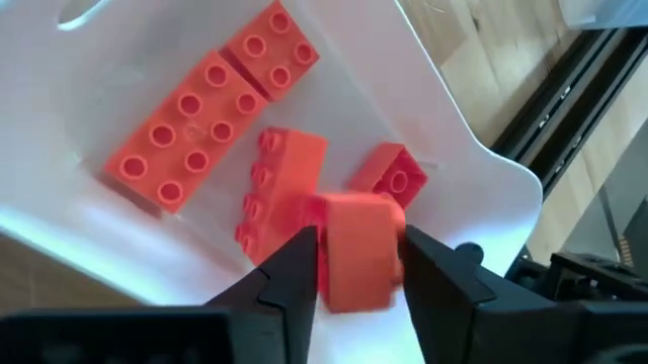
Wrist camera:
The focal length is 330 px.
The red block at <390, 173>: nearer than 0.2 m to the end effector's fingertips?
yes
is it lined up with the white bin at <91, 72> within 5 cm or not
no
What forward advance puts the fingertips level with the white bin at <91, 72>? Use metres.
0.045 m
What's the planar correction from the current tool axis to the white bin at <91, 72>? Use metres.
left: 0.108 m / up: 0.052 m
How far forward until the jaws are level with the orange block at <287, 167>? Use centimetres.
4.3 cm
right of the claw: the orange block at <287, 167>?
no
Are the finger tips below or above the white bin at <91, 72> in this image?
below
